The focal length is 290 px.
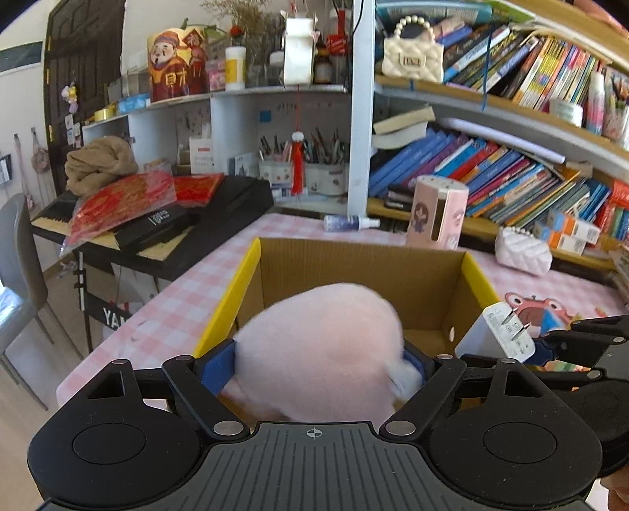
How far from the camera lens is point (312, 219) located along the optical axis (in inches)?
25.26

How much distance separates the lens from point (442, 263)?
302mm

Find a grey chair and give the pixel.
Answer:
[19,251]

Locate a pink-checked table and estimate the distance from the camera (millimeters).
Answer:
(173,299), 389 millimeters

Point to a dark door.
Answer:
(79, 71)

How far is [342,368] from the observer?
0.358ft

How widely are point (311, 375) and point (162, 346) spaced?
0.909 ft

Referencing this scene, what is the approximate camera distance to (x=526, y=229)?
55.5cm

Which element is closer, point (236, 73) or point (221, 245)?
point (221, 245)

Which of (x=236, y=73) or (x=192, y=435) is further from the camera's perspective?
(x=236, y=73)

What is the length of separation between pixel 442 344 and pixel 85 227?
2.565 feet

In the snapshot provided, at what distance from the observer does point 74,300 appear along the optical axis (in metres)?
1.412

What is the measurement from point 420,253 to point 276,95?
0.780m

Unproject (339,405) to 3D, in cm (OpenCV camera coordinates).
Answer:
(0.9, 5.3, 10.8)

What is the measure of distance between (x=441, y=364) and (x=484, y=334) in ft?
0.270

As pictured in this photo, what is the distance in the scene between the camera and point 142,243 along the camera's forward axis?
0.479m

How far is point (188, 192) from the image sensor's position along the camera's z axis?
62.4cm

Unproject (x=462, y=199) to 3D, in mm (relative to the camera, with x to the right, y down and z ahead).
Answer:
(204, -99, 363)

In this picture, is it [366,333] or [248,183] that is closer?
[366,333]

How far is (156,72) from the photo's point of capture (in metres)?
0.597
